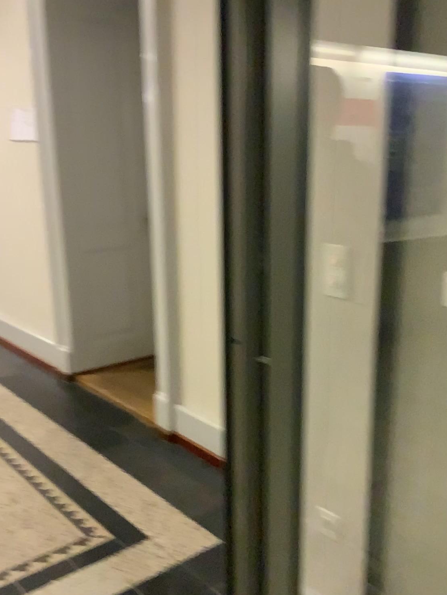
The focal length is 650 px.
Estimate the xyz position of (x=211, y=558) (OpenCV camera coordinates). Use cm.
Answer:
(-4, 98, 239)

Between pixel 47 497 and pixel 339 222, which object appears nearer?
pixel 339 222

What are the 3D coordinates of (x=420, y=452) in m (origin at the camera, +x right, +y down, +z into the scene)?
(0.37, 0.29, 1.18)

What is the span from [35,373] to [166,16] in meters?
2.53

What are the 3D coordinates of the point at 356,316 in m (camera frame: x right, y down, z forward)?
(0.24, 0.03, 1.15)

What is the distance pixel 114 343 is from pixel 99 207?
92 cm

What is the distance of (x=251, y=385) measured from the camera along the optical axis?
1.36 m

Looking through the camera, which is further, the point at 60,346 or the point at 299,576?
the point at 60,346

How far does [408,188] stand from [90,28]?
3.35m

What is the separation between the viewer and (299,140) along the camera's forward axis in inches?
42.7

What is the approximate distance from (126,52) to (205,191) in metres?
1.57

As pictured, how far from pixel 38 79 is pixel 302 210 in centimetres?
324

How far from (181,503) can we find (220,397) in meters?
0.51

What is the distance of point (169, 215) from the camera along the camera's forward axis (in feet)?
10.4

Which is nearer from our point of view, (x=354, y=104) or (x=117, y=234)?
(x=354, y=104)

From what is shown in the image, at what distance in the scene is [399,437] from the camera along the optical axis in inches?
46.2

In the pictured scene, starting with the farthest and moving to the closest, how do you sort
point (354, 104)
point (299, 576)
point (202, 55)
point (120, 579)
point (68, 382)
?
point (68, 382) → point (202, 55) → point (120, 579) → point (299, 576) → point (354, 104)

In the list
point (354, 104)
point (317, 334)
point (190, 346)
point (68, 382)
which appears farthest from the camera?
point (68, 382)

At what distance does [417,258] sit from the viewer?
3.66 feet

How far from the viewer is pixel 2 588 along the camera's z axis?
7.38ft

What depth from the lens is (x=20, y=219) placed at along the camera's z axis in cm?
481

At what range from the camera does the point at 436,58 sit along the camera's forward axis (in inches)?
41.3

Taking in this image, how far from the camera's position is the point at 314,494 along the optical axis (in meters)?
1.36
